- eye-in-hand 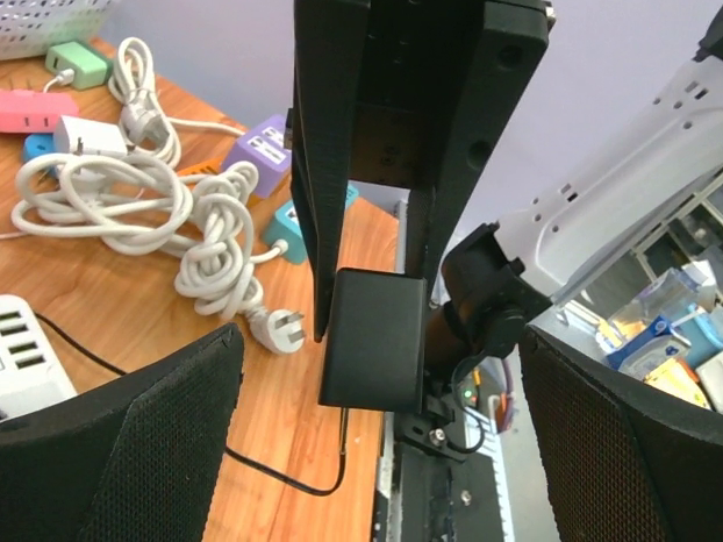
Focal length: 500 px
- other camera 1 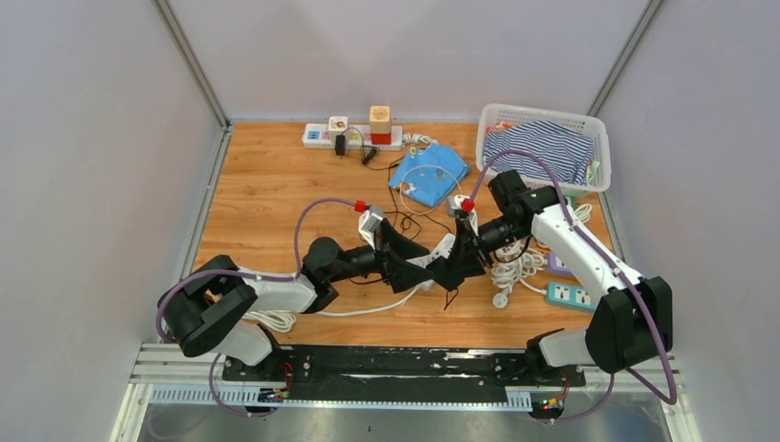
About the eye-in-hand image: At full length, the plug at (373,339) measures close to 42 mm.
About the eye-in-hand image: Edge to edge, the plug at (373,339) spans 30 mm.
